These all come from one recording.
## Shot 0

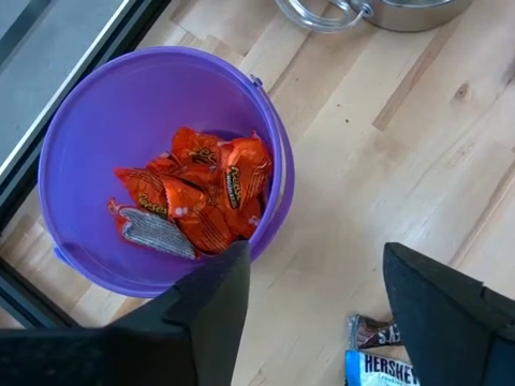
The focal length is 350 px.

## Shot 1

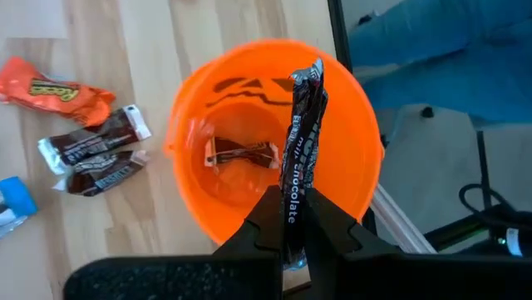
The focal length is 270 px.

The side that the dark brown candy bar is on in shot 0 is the right.
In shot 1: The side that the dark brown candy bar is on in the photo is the left.
